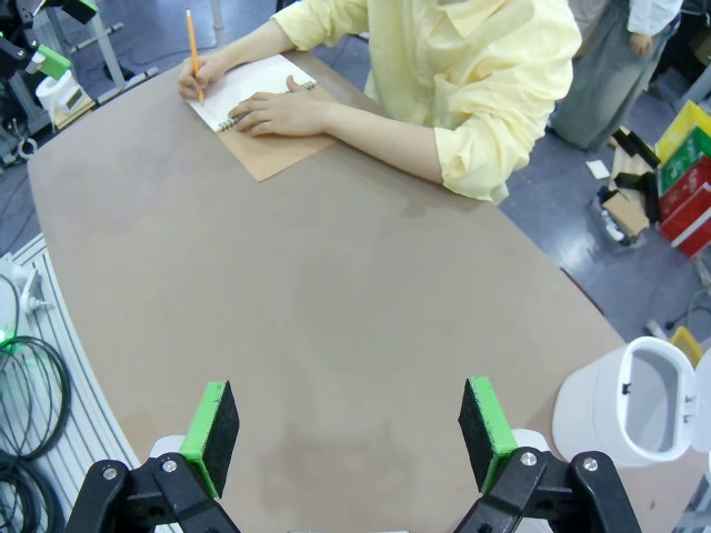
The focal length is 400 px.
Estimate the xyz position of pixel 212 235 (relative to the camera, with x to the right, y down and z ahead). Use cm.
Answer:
(-19.4, -5.5, 52.3)

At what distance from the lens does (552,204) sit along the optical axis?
1.768m

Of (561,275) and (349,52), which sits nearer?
(561,275)

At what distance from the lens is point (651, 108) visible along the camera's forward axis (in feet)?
7.705

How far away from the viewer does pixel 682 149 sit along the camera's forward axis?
1.682 m

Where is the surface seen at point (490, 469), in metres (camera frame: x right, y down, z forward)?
(0.037, 0.052, 0.097)

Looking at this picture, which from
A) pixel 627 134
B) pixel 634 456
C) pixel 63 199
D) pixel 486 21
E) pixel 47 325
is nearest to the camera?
pixel 634 456

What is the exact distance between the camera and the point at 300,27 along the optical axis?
0.679m

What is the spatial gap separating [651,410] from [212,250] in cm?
61.0

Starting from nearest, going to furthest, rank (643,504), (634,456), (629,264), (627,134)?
(634,456), (643,504), (629,264), (627,134)

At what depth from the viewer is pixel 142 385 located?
427mm

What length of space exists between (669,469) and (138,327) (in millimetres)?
766

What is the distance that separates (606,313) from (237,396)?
164.9 cm

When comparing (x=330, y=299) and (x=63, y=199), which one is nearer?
(x=330, y=299)

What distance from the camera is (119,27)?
2326 millimetres

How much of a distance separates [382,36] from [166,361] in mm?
674

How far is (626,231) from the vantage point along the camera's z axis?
1.592m

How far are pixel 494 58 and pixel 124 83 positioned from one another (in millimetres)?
2343

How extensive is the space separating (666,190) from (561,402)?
2.159m

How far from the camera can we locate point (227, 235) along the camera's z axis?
1.723 ft

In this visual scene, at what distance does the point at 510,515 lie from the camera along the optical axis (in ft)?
0.236

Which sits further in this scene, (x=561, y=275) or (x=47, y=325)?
(x=47, y=325)

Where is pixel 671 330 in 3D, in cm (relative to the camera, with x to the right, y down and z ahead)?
(152.7, 25.9, 151.3)
